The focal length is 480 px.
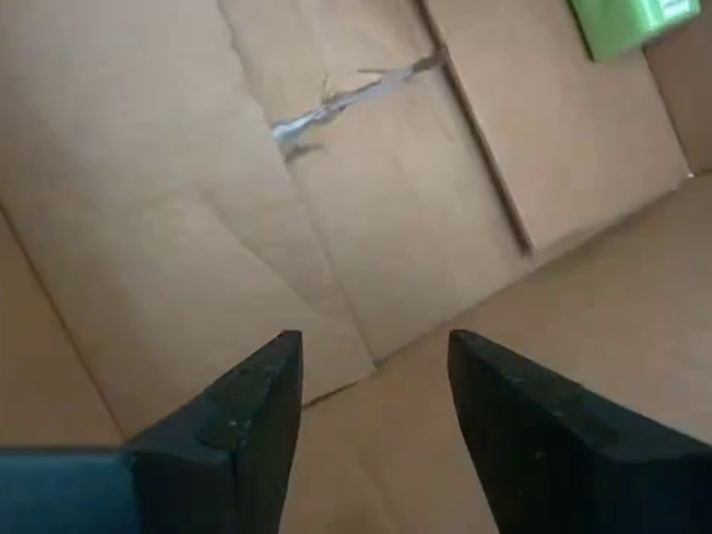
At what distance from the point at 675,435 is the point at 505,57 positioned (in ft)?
0.672

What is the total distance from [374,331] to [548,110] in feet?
0.428

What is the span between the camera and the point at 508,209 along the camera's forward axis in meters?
0.219

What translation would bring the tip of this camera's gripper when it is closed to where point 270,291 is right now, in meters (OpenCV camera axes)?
(-0.041, -0.010, 0.090)

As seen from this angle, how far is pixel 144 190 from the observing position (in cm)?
19.7

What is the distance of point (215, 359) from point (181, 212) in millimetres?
63

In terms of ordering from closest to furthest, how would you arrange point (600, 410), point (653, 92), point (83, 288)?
point (600, 410)
point (83, 288)
point (653, 92)

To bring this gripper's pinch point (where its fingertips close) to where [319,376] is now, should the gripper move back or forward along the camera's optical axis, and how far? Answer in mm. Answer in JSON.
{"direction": "forward", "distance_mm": 88}

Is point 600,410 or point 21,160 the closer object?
point 600,410

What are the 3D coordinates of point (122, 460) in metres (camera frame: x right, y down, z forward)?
(-0.017, 0.014, 0.033)

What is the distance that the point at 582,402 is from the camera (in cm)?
7.1

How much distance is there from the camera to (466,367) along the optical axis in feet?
0.314

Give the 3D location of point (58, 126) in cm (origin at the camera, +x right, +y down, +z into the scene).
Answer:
(-12.5, -5.9, 19.5)

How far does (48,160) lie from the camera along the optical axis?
19.3 cm

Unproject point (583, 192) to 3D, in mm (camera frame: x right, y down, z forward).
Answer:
(103, -34, 222)

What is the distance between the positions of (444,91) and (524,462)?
185 mm

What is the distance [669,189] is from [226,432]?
24.3 centimetres

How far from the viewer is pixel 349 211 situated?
0.683ft

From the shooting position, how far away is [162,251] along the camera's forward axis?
0.195 metres

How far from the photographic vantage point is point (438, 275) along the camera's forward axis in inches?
8.28

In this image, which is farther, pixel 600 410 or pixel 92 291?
pixel 92 291

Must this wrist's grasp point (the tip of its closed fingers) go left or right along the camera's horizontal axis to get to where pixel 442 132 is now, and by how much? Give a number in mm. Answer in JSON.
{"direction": "right", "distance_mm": 33}

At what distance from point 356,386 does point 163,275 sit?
0.304 feet

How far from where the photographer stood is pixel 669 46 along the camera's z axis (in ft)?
0.785

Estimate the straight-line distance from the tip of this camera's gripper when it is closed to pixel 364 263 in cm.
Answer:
9.9

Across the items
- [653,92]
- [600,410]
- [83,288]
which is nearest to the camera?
[600,410]
